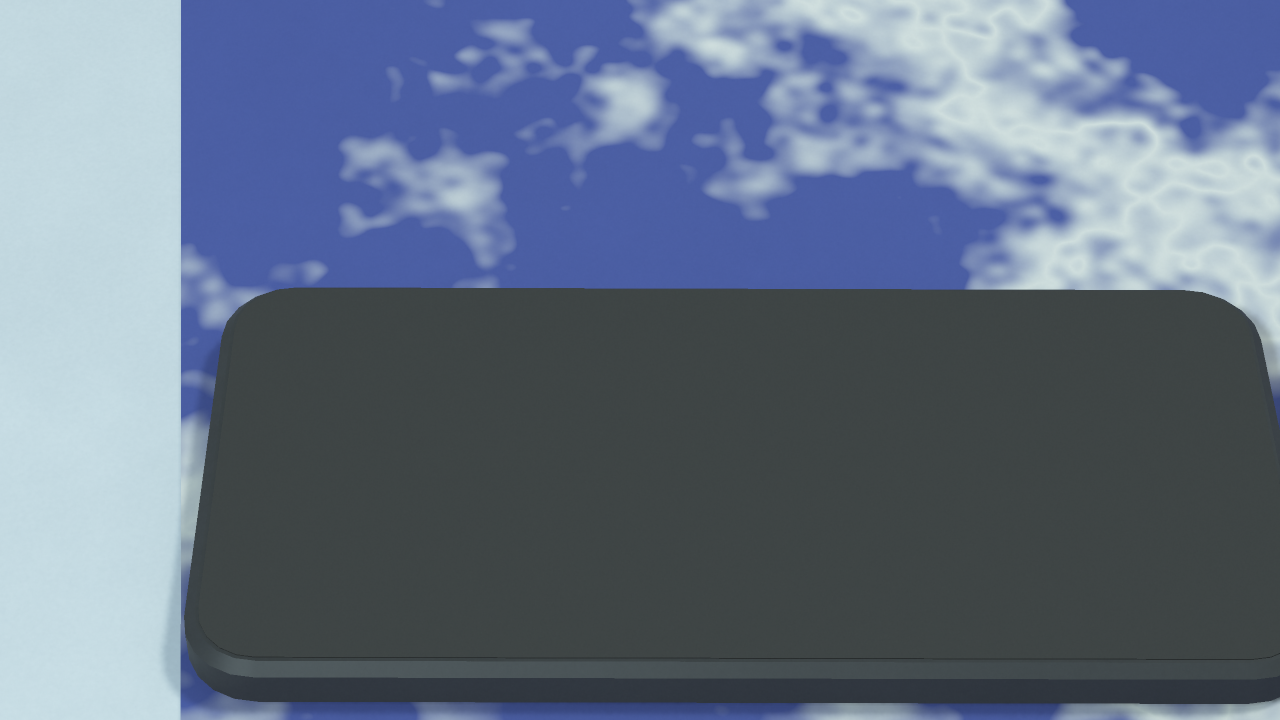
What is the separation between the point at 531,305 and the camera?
0.428 metres

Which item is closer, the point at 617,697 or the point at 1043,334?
the point at 617,697

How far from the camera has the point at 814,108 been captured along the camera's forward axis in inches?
18.52

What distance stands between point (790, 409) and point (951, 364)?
24mm

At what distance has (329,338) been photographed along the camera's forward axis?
42.3cm

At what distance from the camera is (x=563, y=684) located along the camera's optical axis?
384 mm

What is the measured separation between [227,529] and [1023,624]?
10.5 cm

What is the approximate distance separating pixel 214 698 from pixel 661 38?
0.146 metres

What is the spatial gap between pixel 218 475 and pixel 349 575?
0.084ft

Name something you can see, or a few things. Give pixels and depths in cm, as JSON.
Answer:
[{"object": "phone", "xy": [739, 498], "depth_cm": 40.2}]

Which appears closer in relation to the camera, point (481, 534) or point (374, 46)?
point (481, 534)

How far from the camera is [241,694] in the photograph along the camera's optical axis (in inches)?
15.18

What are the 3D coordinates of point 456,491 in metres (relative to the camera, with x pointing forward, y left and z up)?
(0.403, 0.025, -0.018)

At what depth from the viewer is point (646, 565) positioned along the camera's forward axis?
1.292 feet

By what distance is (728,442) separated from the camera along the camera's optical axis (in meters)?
0.409

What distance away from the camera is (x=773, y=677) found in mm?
383

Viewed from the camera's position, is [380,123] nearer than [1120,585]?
No

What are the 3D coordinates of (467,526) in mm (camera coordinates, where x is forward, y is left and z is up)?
(398, 23, -22)
